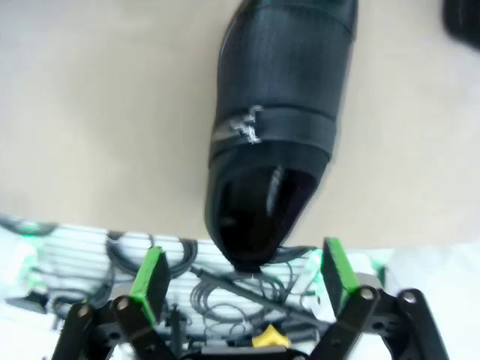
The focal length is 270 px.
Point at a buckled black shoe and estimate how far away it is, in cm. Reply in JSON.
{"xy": [283, 60], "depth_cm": 16.2}
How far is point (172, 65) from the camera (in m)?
0.204
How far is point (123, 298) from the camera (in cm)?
9.6
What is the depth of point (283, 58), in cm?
16.2
